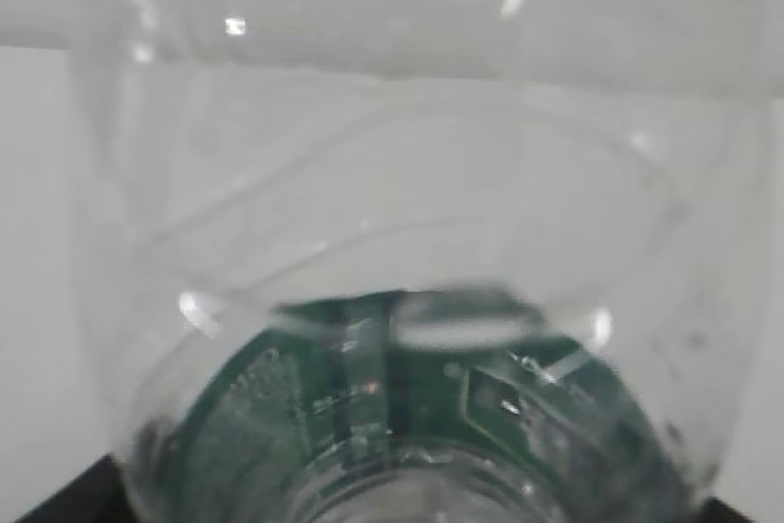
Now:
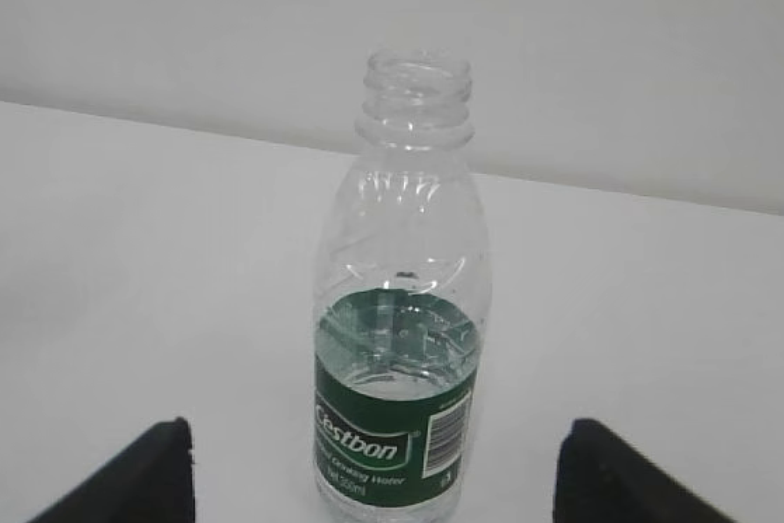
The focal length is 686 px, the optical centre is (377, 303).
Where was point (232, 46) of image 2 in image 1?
out of view
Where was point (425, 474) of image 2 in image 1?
out of view
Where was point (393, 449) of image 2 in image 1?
out of view
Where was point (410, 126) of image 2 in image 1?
out of view
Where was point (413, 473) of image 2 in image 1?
out of view
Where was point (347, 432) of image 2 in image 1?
out of view
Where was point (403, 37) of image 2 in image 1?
out of view
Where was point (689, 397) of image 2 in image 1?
out of view
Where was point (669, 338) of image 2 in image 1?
out of view
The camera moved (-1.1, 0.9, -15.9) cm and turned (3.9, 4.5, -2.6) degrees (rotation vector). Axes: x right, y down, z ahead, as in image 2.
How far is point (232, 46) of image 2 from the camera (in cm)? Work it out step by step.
In image 1: out of view, so can't triangulate
Depth by eye ≈ 53.8 cm
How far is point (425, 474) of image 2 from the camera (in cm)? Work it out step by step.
In image 1: out of view, so can't triangulate
Depth by eye ≈ 23.6 cm
